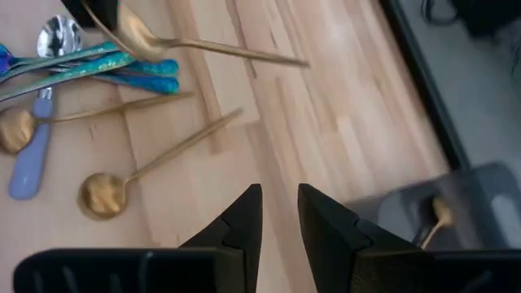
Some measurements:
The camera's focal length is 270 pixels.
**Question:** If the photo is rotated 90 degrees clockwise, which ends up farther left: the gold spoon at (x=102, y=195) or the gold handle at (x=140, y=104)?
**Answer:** The gold spoon

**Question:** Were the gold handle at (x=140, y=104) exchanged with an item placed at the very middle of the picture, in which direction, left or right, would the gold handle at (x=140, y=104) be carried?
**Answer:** Right

